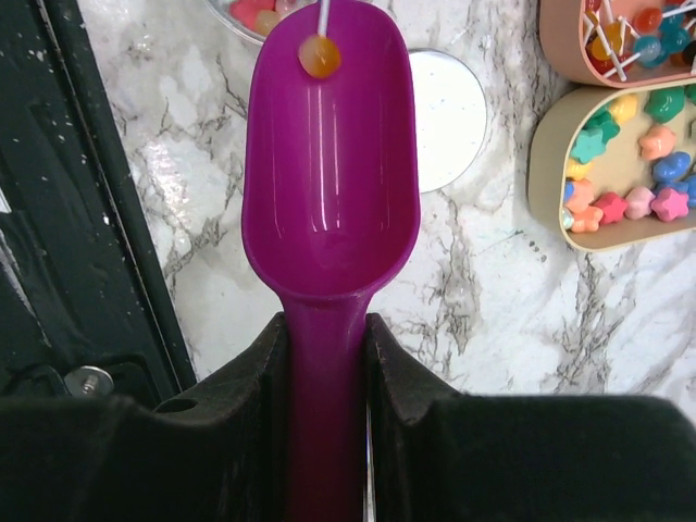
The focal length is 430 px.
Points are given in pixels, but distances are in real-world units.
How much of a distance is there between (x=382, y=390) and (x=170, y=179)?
21.4cm

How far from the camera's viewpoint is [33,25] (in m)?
0.205

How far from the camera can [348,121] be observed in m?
0.159

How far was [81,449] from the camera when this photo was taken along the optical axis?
0.033 metres

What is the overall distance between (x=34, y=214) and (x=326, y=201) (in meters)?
0.193

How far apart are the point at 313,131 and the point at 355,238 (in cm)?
4.6

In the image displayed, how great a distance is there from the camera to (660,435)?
1.23 inches

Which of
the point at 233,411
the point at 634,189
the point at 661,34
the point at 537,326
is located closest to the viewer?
the point at 233,411

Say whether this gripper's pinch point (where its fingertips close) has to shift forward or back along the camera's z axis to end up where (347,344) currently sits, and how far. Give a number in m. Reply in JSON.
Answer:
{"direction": "back", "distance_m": 0.030}

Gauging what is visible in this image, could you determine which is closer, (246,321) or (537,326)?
(246,321)

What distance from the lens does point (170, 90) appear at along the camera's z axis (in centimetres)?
22.8

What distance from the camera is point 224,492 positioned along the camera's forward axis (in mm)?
62

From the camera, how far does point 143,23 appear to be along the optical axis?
8.35 inches

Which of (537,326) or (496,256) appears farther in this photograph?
(537,326)

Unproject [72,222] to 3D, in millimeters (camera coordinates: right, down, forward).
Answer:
(-163, -24, 247)

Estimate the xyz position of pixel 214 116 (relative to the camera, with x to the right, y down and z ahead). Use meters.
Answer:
(-0.077, -0.082, 0.238)

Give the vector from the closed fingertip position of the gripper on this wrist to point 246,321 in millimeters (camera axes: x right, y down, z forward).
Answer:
(-68, 21, 150)

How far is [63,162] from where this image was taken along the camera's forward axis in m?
0.233

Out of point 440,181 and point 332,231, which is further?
point 440,181

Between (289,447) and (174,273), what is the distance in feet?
0.636

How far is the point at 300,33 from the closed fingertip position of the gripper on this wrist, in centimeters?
10.8

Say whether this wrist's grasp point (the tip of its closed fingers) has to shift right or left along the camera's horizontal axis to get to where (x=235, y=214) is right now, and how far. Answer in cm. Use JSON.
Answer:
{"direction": "left", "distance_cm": 6.6}

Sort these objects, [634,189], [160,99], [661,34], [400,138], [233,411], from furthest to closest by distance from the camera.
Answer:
[634,189] > [661,34] > [160,99] > [400,138] > [233,411]

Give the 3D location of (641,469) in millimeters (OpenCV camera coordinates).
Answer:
(20, 14, 30)

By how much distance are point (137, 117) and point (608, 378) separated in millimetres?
450

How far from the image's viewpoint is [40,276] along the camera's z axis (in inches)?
10.06

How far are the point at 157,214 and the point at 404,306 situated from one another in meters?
0.181
